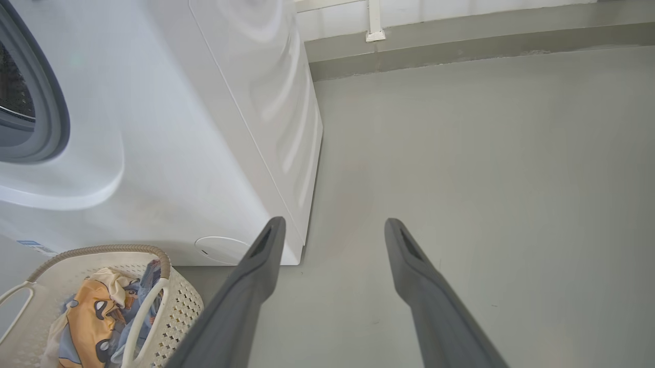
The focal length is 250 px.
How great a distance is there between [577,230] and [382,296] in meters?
0.35

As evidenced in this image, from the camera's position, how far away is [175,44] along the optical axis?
0.18m

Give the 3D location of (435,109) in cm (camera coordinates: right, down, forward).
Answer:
(31.1, -20.7, 72.2)

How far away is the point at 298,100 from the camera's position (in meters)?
0.49

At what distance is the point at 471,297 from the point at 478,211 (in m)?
0.17

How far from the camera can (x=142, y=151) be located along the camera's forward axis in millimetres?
257

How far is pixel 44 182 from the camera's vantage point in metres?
0.34

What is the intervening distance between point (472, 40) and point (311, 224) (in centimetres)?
82.2

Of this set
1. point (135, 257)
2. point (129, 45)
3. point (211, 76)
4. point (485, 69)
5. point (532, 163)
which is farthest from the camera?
point (485, 69)

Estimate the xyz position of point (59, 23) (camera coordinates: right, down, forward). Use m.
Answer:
(-0.202, -0.121, 0.180)

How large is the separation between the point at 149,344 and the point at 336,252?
0.30 m

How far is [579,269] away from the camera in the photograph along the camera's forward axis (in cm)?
37.1

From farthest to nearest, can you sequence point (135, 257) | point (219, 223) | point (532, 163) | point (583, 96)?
point (583, 96) > point (532, 163) > point (135, 257) > point (219, 223)

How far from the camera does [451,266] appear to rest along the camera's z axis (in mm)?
415

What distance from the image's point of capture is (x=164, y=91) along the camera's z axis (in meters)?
0.20

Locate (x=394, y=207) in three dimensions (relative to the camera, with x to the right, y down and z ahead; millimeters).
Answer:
(138, 51, 518)

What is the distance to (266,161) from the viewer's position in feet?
1.07

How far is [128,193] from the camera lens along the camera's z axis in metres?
0.32

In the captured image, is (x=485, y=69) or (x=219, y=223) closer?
(x=219, y=223)

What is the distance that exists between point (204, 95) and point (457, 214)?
0.46 m

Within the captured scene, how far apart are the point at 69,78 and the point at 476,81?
925 millimetres

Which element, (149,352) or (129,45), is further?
(149,352)

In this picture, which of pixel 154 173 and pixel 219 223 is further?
pixel 219 223
